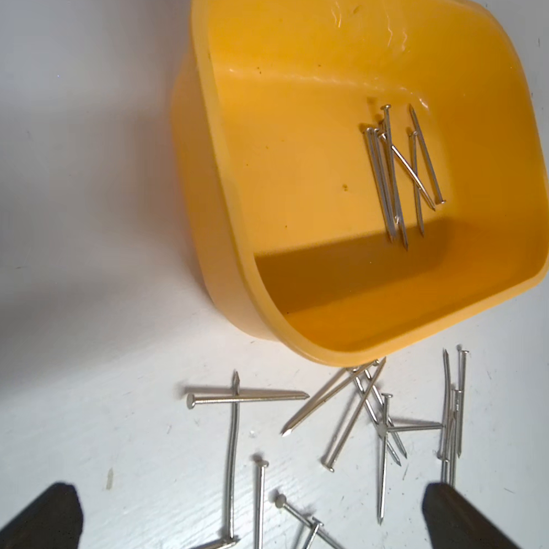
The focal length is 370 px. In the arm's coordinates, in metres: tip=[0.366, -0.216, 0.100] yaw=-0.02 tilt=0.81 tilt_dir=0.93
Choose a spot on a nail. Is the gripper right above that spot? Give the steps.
Nail: at (284, 396)
Going straight down, the gripper lands at: (156, 435)
Gap right in the image ≈ 0.068 m
Gap up in the image ≈ 0.013 m
Image right, in the arm's axes = (cos(yaw), sin(yaw)) = (cos(-0.02), sin(-0.02)) = (1.000, -0.020)
Image up, in the arm's axes = (-sin(yaw), cos(yaw)) = (0.020, 1.000)
Move = gap right * image right + gap up * image up = 0.068 * (1.000, -0.020) + 0.013 * (0.020, 1.000) = (0.068, 0.012) m
Target = tip + move = (0.366, -0.216) + (0.068, 0.012) = (0.434, -0.204) m
Length of the move = sqrt(0.068^2 + 0.012^2) = 0.069 m
Lined up (within 0.02 m)? 0.069 >= 0.02, so no
